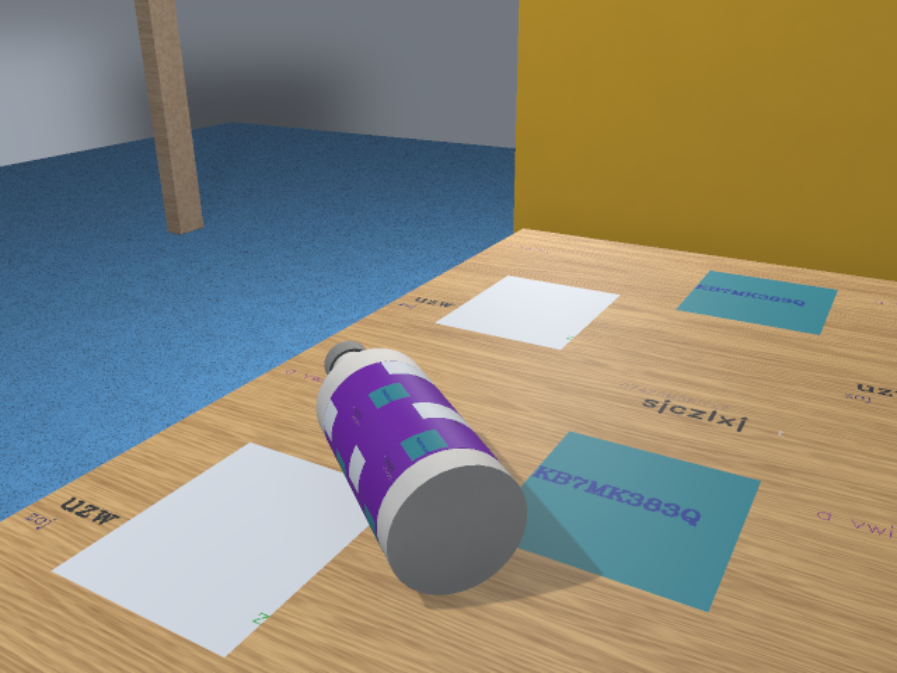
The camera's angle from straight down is 67 deg.
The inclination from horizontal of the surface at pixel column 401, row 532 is 90 deg.
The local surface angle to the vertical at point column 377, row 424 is 56 deg.
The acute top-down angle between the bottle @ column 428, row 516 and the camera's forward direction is 21 deg.
